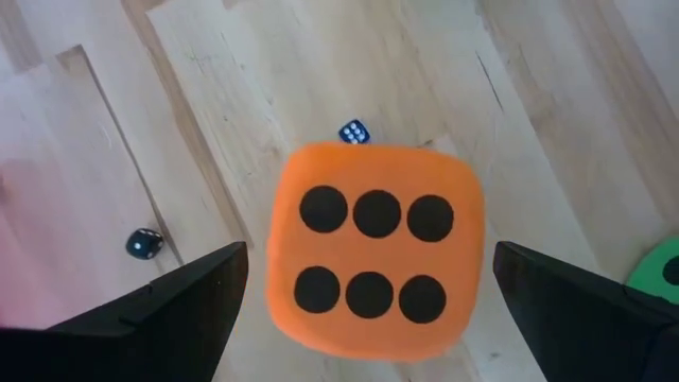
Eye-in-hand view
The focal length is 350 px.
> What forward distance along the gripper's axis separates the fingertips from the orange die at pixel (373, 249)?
0.011 m from the fingertips.
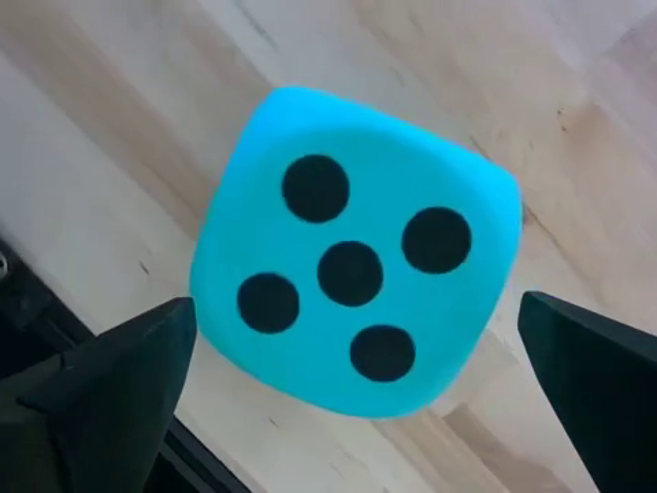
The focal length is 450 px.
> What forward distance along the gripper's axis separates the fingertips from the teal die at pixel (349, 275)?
0.012 m from the fingertips.
